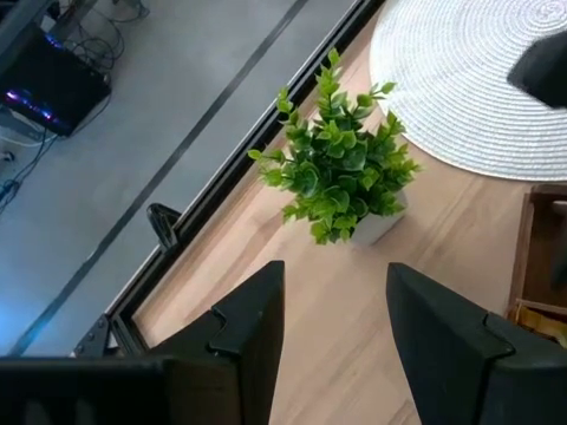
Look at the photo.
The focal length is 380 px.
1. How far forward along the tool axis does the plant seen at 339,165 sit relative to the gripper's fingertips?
The plant seen at 339,165: 163 mm.
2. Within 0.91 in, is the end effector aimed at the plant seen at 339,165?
yes
